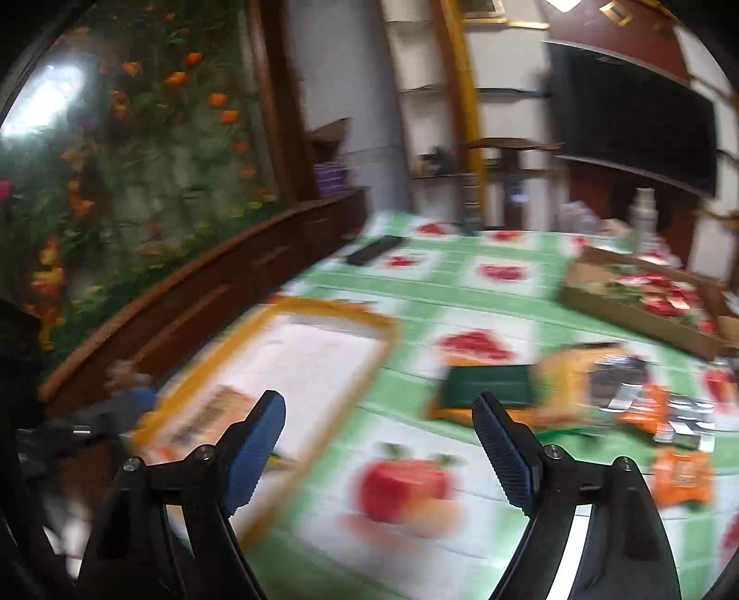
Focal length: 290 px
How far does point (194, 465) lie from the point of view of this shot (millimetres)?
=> About 62 millimetres from the camera.
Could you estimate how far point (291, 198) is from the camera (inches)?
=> It's 54.9 inches away.
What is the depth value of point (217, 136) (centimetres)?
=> Estimated at 96.2 centimetres.
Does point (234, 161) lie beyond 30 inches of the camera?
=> Yes
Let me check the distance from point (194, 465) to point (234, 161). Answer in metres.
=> 1.447 metres or so.
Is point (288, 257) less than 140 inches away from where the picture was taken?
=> Yes
